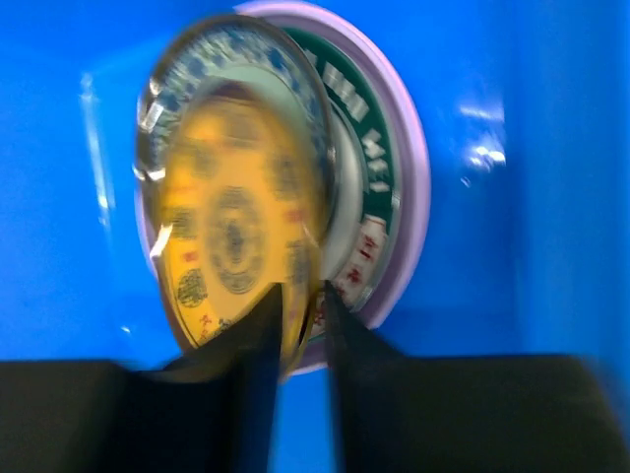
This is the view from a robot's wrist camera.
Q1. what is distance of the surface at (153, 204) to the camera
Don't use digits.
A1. Eight inches

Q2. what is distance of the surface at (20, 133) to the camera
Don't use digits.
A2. Eleven inches

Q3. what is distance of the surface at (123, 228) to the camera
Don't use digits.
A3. Thirteen inches

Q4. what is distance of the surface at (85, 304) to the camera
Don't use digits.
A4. Thirteen inches

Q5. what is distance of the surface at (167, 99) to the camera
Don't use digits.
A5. Seven inches

